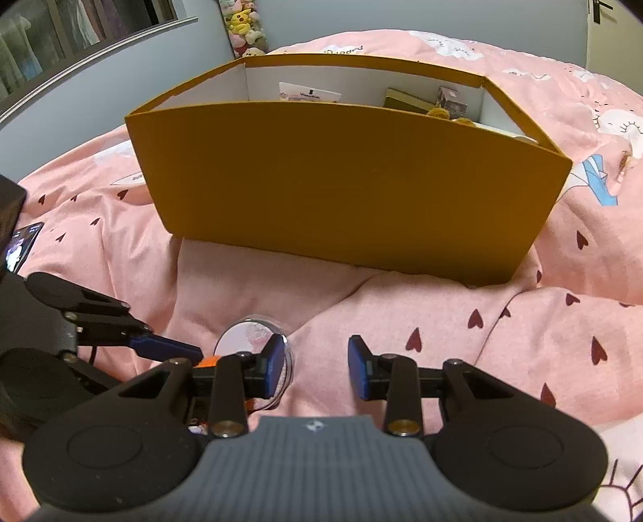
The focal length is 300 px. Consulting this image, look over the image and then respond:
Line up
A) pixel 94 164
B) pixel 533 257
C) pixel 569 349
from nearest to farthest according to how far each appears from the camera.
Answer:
pixel 569 349
pixel 533 257
pixel 94 164

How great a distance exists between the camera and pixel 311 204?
188 millimetres

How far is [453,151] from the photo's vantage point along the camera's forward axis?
136 mm

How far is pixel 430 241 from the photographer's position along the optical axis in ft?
0.609

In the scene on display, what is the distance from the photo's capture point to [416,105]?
0.272 meters

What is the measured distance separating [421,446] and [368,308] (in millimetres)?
143

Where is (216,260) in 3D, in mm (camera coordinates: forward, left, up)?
(243, 84, 8)

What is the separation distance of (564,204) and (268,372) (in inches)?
9.89

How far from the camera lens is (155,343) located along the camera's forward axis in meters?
0.179

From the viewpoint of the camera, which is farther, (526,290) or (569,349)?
(526,290)

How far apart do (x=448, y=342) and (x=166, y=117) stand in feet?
0.725

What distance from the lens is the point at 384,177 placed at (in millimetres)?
161

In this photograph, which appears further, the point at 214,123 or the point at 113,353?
the point at 113,353

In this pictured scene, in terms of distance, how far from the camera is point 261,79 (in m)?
0.318

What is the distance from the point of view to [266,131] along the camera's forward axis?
0.511 feet

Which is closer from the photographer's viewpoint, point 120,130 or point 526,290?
point 526,290

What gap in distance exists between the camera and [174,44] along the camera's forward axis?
4.425 feet

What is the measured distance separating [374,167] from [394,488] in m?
0.152

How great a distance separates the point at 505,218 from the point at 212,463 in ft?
0.614

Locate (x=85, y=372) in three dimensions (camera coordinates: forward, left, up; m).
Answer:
(0.104, 0.108, -0.048)

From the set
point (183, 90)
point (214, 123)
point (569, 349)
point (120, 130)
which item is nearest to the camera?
point (569, 349)

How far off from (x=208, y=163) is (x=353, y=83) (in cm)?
22.1

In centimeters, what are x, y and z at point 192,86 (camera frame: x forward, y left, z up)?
(23.5, 12.0, 17.9)
